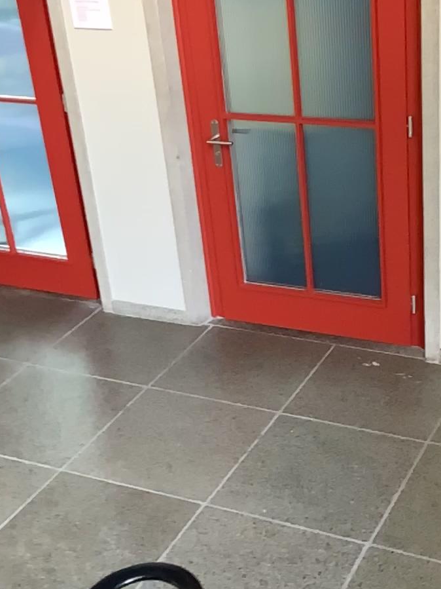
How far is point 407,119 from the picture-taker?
4418 mm

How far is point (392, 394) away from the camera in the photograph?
4625 millimetres

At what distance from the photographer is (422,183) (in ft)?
14.7

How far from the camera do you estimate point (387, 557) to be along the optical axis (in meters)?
3.68

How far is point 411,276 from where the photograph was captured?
15.6 feet

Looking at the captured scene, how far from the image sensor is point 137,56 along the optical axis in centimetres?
490

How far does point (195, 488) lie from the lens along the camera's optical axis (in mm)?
4160

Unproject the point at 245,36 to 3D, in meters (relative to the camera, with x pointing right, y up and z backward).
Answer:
(0.11, 1.16, -4.74)

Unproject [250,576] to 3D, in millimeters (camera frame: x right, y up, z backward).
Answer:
(105, -998, -3670)

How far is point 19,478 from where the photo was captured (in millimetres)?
4354

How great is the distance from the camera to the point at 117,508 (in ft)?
13.5
